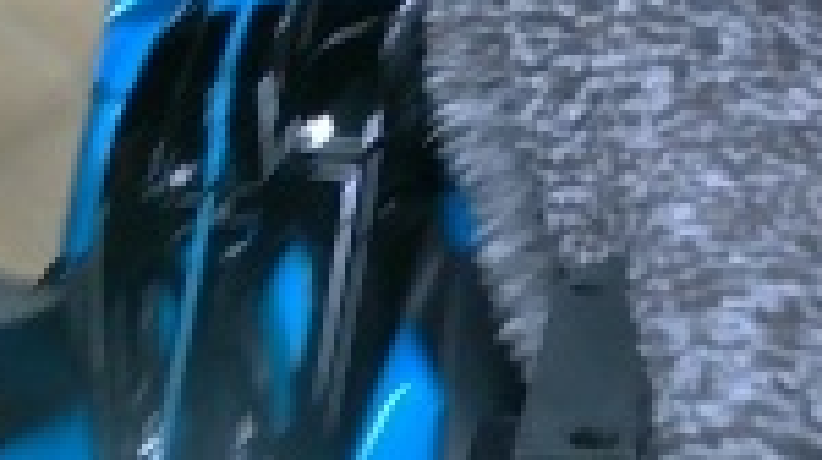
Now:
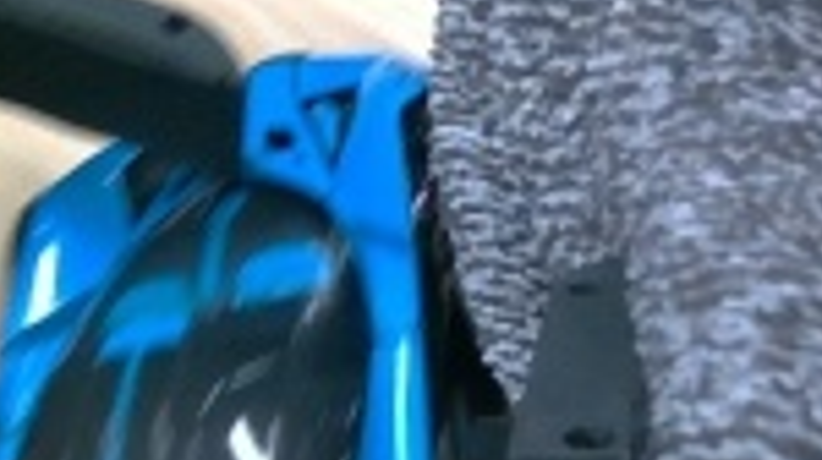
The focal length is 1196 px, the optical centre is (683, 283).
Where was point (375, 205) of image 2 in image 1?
out of view
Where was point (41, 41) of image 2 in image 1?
out of view
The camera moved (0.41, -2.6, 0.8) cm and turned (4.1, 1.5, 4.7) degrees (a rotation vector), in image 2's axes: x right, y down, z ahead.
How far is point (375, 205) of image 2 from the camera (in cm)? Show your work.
In image 1: out of view, so can't triangulate
Estimated depth ≈ 15.2 cm
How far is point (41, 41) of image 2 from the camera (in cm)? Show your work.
In image 1: out of view, so can't triangulate
Estimated depth ≈ 14.4 cm
